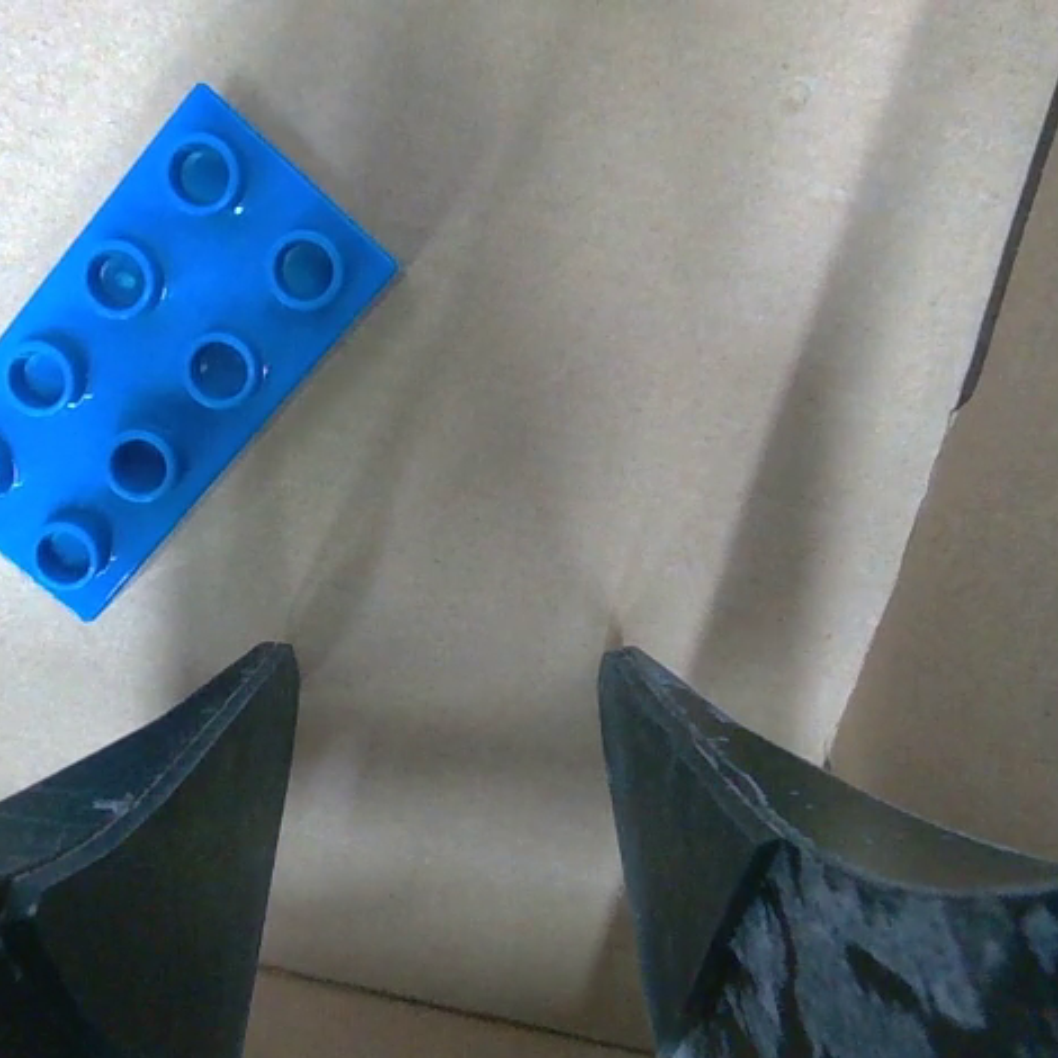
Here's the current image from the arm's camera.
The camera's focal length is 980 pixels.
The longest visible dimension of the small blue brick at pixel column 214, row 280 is 2.5 inches.
